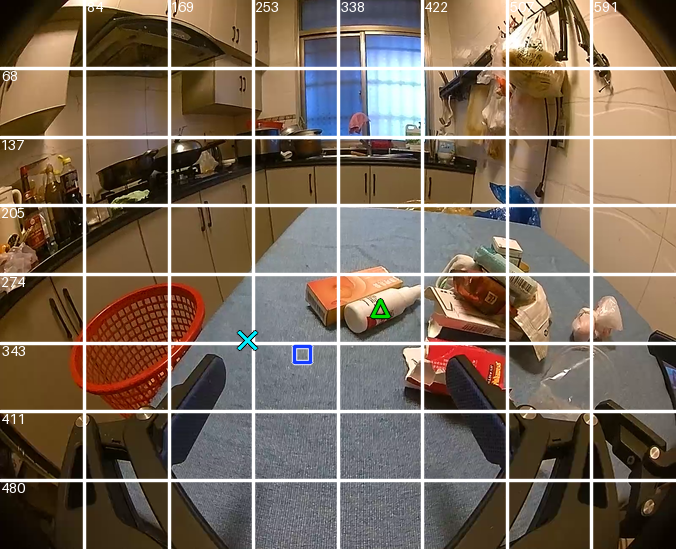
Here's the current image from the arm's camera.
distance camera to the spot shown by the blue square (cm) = 23
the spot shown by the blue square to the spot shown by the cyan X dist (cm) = 6
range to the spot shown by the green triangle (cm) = 25
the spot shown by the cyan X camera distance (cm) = 24
